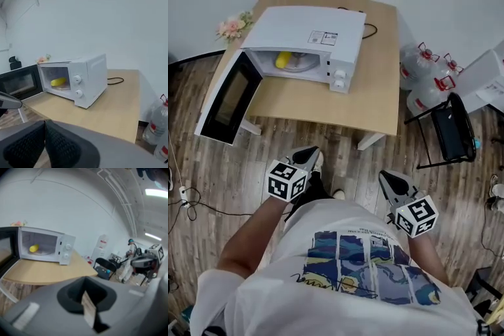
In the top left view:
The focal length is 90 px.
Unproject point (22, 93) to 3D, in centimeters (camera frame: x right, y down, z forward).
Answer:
(-43.6, 8.3, 59.7)

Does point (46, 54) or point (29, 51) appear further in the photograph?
point (29, 51)

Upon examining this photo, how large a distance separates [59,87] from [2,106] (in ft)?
1.64

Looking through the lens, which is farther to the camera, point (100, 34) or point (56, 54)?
point (56, 54)

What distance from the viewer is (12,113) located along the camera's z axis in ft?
4.97

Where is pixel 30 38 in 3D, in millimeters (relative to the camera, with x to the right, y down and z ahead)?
(-1091, -991, 1661)

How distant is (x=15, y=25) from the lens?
68.11 inches

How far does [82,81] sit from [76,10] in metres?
1.16

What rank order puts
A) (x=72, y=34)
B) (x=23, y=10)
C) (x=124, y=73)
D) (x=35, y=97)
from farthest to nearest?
(x=23, y=10) → (x=72, y=34) → (x=124, y=73) → (x=35, y=97)

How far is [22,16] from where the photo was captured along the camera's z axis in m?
1.53

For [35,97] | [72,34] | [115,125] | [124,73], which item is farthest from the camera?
[72,34]

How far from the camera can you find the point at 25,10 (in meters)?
1.42

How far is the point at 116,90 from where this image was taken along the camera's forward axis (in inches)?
27.50

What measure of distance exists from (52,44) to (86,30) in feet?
2.14

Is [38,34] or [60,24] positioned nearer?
[60,24]

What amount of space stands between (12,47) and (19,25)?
801mm

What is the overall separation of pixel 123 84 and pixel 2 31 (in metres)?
3.33

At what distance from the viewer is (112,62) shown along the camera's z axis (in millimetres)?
1177

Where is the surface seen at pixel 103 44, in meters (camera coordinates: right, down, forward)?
(0.249, -0.460, 1.146)

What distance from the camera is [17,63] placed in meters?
2.18

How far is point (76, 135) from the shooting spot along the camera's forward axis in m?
0.08

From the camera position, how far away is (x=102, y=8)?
970 mm

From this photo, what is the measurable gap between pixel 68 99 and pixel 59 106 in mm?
80
